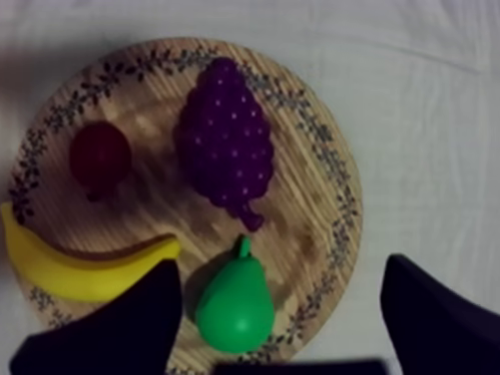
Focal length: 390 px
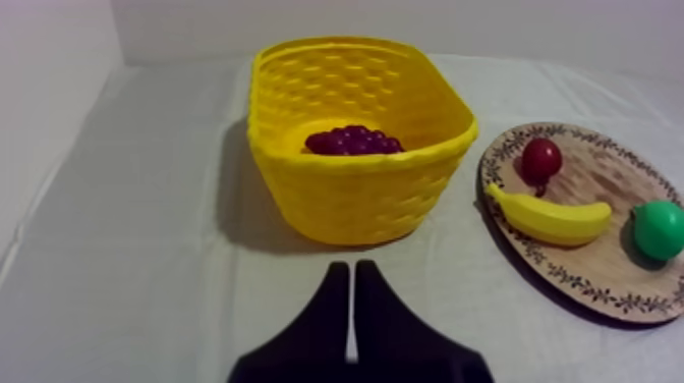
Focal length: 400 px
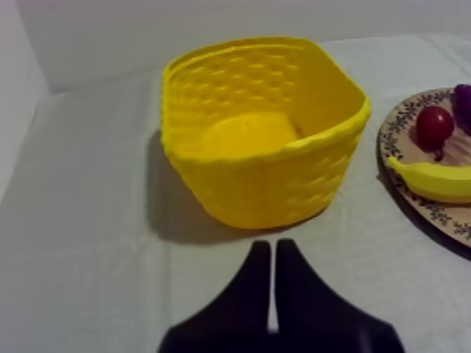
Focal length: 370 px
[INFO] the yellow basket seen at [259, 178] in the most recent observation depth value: 29.7cm
